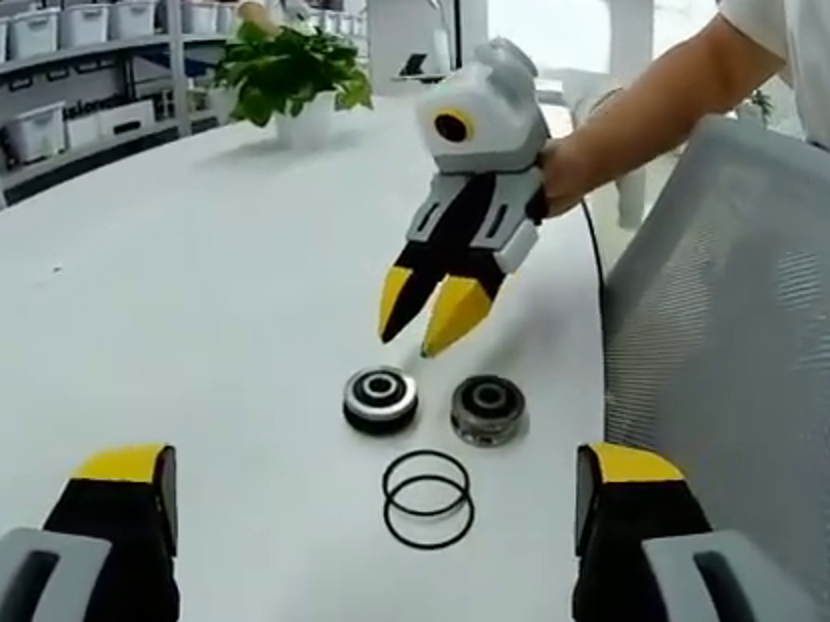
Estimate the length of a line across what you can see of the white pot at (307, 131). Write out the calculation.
True size ≈ 13.9 cm
Edge pixels: (279, 141), (334, 112)
Apparent size = √((334 − 279)² + (141 − 112)²) = 62 px
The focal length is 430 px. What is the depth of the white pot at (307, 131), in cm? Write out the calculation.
Distance from the camera = focal length × true size ÷ apparent size = 430 × 13.9 ÷ 62 = 96.4 cm
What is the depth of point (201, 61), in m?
2.531
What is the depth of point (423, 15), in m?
4.541
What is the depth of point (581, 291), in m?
0.358
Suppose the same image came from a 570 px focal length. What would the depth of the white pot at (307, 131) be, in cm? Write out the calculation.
Distance from the camera = focal length × true size ÷ apparent size = 570 × 13.9 ÷ 62 = 127.8 cm
